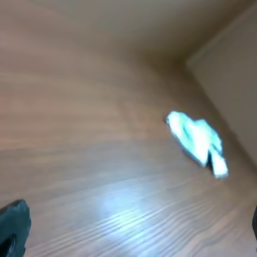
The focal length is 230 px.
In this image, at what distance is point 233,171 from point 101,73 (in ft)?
1.577

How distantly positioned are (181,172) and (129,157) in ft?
0.482

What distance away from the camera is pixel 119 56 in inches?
26.32

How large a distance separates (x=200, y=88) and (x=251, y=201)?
0.485 metres

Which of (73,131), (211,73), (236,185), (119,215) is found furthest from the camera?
(211,73)

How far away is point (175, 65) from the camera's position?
92.3 cm

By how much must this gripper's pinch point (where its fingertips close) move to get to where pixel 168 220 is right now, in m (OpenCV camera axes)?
(0.067, 0.129, 0.311)

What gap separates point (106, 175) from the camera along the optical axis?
38.2 cm

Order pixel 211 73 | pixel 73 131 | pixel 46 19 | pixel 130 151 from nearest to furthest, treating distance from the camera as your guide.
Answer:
1. pixel 73 131
2. pixel 130 151
3. pixel 46 19
4. pixel 211 73

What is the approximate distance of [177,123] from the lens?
62.6 centimetres

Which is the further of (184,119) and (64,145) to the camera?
(184,119)

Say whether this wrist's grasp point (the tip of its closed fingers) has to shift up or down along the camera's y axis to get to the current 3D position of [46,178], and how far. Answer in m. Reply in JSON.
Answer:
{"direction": "down", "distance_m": 0.032}

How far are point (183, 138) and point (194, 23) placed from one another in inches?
18.78

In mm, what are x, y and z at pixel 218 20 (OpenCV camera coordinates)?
(346, -414, 862)

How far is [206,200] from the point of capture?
509 mm

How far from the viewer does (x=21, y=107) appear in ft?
1.184

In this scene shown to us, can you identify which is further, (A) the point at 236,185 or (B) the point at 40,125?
(A) the point at 236,185

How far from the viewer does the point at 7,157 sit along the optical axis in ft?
0.991

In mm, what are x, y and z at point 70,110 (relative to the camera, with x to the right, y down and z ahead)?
(-102, -32, 419)

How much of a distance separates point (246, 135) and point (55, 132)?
74.9 cm

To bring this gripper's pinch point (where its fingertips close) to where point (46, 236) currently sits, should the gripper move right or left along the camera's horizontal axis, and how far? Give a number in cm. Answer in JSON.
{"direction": "left", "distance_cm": 10.0}

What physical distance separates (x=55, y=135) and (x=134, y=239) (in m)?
0.198

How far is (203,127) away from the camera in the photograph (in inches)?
28.04

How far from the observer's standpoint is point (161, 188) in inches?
17.53

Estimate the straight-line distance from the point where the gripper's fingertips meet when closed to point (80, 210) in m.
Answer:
0.246

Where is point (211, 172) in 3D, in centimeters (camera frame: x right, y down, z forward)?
(22.1, 11.6, 60.0)

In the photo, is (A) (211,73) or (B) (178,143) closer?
(B) (178,143)
